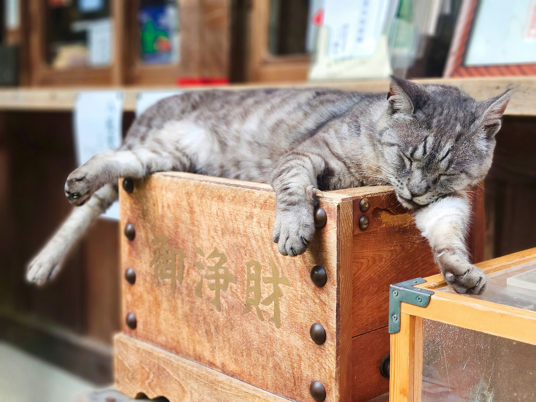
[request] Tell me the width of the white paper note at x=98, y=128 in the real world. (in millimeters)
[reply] ~94 mm
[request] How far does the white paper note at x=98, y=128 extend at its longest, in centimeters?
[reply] ~24.7 cm
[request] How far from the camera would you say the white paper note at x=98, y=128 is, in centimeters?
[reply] ~159.0 cm
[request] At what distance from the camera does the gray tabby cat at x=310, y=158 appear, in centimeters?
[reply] ~108.2 cm
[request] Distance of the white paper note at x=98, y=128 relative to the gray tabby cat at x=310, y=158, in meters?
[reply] ~0.647 m
